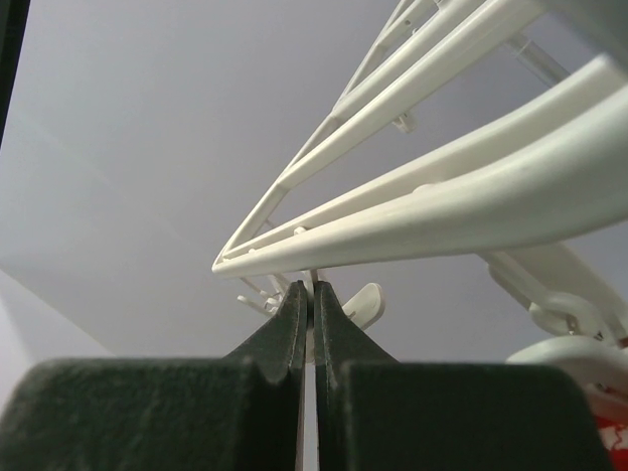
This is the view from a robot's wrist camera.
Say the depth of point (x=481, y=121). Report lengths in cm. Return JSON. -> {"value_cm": 49.2}
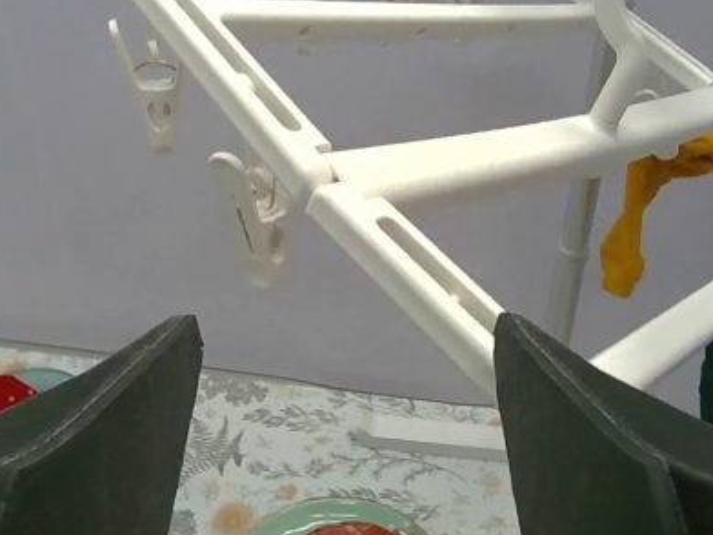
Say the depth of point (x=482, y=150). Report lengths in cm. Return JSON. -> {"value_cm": 25.3}
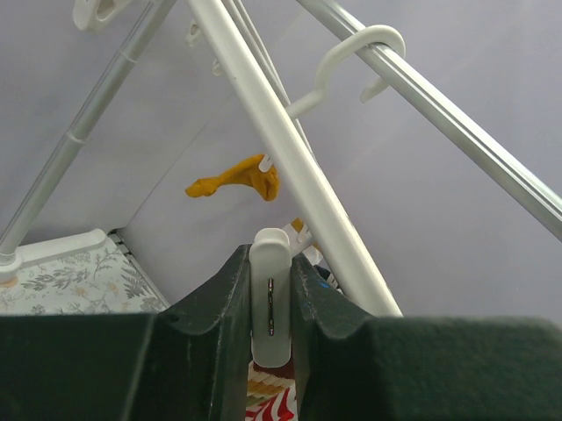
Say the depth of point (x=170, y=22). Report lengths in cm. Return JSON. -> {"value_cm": 41.5}
